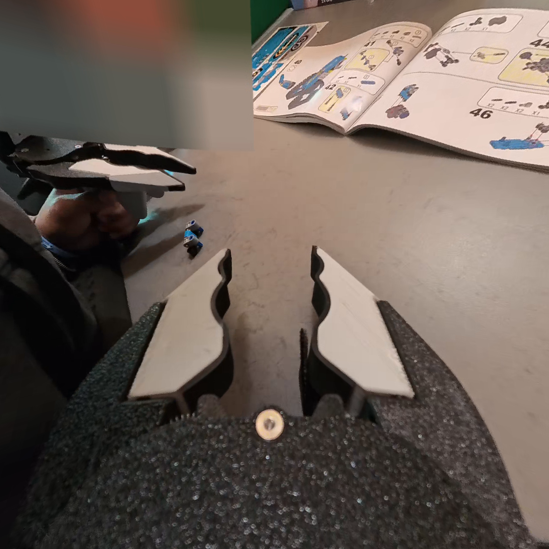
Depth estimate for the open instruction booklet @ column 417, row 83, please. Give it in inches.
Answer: about 7.5 in
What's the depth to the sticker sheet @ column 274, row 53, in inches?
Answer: about 15.1 in
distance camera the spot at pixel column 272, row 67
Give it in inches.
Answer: about 14.3 in
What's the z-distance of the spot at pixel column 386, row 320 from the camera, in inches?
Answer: about 3.3 in
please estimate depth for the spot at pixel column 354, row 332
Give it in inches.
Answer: about 3.1 in
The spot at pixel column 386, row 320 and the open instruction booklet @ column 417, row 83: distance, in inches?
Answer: about 8.5 in
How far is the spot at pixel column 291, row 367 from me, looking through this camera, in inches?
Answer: about 6.0 in
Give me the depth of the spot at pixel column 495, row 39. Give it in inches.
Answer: about 7.0 in
